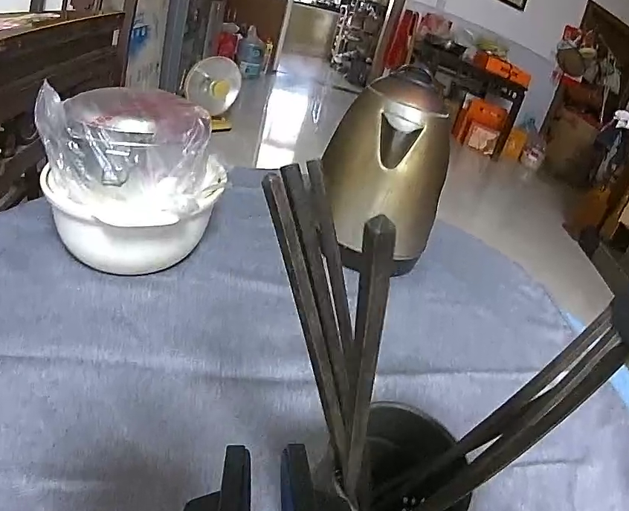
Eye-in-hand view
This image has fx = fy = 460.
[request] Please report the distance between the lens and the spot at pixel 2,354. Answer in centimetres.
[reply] 29.7
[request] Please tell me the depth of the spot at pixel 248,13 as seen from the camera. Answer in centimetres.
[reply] 400.3
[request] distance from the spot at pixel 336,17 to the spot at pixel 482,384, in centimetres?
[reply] 490.4
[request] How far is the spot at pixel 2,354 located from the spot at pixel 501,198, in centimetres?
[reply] 319.3
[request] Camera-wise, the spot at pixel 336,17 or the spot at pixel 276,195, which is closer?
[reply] spot at pixel 276,195
